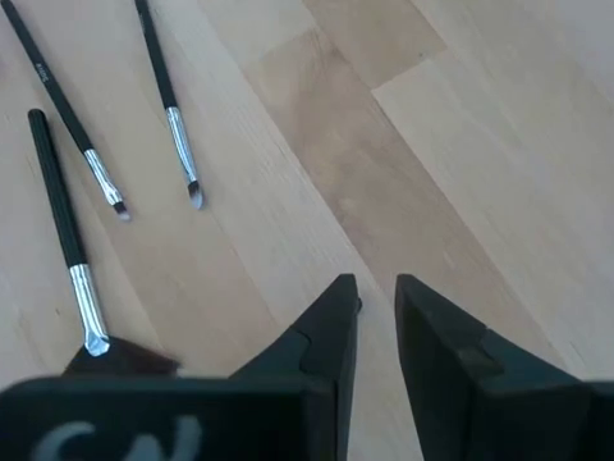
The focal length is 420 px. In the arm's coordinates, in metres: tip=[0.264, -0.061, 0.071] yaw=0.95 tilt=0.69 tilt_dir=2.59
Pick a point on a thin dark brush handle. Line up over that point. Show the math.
Thin dark brush handle: pixel (49, 160)
Where the gripper would land: (376, 329)
Gap right in the image ~ -0.152 m
Gap up in the image ~ 0.075 m
Image right, in the arm's axes = (cos(yaw), sin(yaw)) = (cos(0.95), sin(0.95)) = (0.582, 0.813)
Image up, in the arm's axes = (-sin(yaw), cos(yaw)) = (-0.813, 0.582)
Move = gap right * image right + gap up * image up = -0.152 * (0.582, 0.813) + 0.075 * (-0.813, 0.582) = (-0.149, -0.080) m
Target = tip + move = (0.264, -0.061) + (-0.149, -0.080) = (0.115, -0.141) m
Length of the move = sqrt((-0.149)**2 + (-0.080)**2) = 0.169 m
Lined up already (within 0.02 m)? 0.169 >= 0.02, so no
